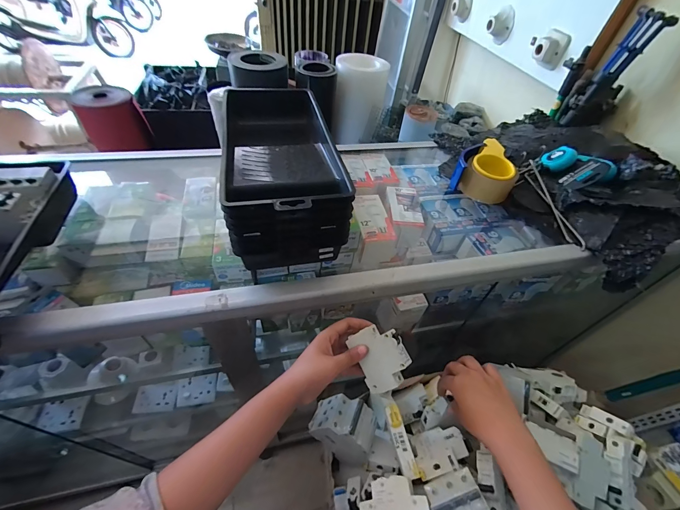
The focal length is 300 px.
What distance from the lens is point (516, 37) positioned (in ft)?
3.719

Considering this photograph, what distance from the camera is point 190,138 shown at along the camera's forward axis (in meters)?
1.637

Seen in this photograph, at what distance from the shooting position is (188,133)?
1618mm

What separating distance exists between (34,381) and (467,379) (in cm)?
97.4

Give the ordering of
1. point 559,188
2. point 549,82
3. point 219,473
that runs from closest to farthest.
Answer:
point 219,473 < point 559,188 < point 549,82

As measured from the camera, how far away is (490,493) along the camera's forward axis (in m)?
0.342

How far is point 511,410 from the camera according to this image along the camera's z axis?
1.127 feet

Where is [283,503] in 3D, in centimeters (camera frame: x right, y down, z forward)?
(-24.6, 108.2, 132.4)

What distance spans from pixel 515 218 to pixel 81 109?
1514 mm

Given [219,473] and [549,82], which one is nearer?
[219,473]

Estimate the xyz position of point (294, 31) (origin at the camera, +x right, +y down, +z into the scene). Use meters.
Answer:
(-0.307, -1.513, 2.056)

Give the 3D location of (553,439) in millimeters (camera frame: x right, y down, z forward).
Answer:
(248, 215, 354)

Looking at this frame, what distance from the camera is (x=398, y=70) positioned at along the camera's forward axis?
5.181 ft

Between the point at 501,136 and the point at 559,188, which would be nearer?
the point at 559,188

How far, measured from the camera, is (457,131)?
3.941ft

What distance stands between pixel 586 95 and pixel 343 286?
2.783 ft

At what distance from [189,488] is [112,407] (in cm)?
62.4

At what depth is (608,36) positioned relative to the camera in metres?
0.811

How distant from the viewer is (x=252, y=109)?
54.6 cm

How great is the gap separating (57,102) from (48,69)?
0.140 m

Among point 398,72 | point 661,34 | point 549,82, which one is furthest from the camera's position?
point 398,72

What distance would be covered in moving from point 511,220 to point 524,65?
81.1 cm
